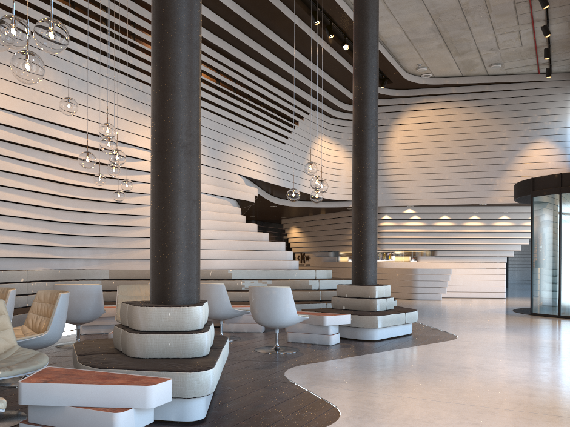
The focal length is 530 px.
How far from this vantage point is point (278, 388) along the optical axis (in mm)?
4240

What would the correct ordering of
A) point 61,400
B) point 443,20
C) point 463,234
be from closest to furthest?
point 61,400 → point 443,20 → point 463,234

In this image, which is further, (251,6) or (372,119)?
(251,6)

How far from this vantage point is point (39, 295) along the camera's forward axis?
480 cm

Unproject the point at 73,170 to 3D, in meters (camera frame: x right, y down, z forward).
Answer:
(-3.06, -0.62, 7.72)

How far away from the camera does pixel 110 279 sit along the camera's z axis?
8.70 meters

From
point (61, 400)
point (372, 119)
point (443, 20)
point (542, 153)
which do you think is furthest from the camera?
point (542, 153)

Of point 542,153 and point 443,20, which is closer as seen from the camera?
point 443,20

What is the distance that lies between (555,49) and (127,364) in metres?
13.4

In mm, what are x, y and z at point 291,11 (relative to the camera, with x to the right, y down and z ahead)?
(128, -3925, 10883)

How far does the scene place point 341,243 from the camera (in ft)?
58.0

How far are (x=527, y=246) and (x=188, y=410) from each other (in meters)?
30.2

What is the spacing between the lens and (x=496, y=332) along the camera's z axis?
7909 mm

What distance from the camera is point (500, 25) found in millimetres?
12037

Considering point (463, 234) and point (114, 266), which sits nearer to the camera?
point (114, 266)

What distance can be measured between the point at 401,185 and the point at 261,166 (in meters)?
5.22

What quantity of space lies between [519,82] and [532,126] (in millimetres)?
1230

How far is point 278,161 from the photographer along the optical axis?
12.9m

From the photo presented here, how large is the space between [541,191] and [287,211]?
8.14 meters

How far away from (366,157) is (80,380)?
582cm

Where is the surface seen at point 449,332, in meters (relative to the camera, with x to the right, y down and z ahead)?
(2.45, 1.77, 7.88)

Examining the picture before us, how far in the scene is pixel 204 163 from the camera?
33.5 ft

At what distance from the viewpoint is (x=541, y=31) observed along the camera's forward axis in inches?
486
